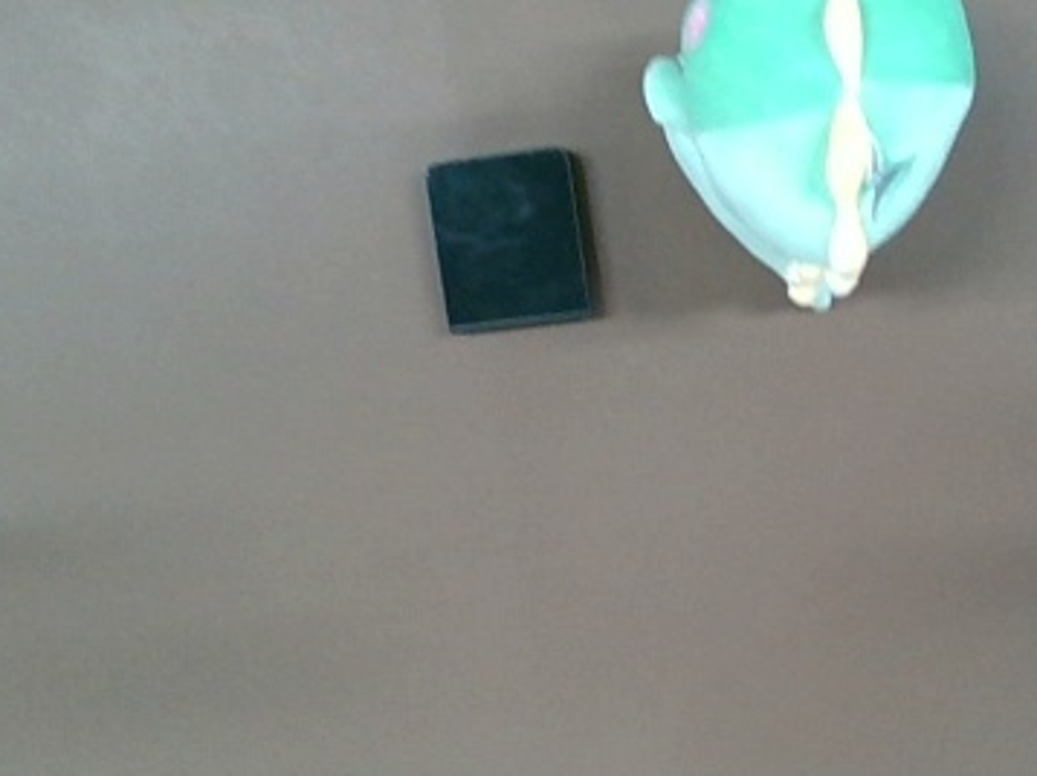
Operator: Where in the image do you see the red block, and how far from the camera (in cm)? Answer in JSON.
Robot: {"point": null, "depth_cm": null}
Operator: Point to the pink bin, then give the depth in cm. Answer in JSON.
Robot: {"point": null, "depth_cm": null}
Operator: Where in the image can you see the dinosaur? Answer in JSON.
Robot: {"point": [826, 70]}
